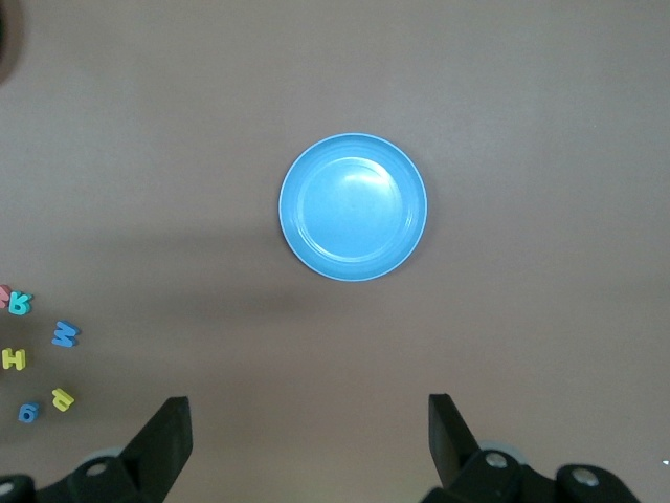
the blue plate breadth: 20 cm.
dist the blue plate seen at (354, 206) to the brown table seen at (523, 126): 25 cm.
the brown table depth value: 53 cm.
